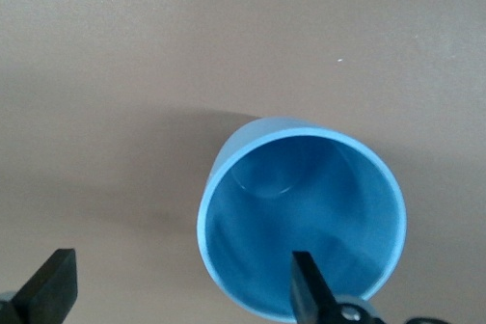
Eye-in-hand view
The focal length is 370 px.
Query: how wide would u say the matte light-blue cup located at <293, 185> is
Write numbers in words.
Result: seventy-eight millimetres
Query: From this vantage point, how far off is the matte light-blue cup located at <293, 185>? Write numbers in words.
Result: two hundred forty-five millimetres
